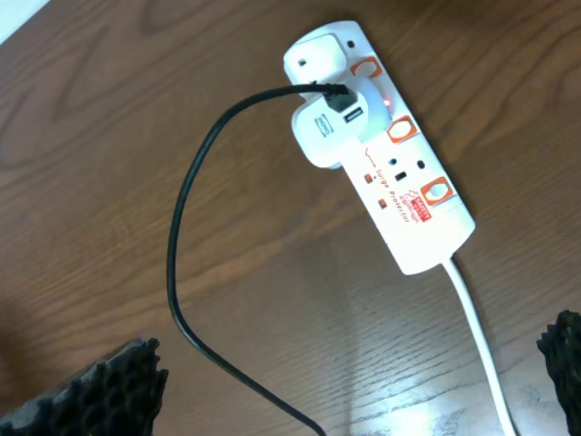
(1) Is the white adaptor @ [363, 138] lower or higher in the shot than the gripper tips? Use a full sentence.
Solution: In the shot, the white adaptor @ [363, 138] appears higher than the gripper tips.
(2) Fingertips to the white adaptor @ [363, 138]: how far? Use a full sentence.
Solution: The gap from the gripper tips to the white adaptor @ [363, 138] is around 20.1 centimeters.
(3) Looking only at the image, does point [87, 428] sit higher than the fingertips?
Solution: No.
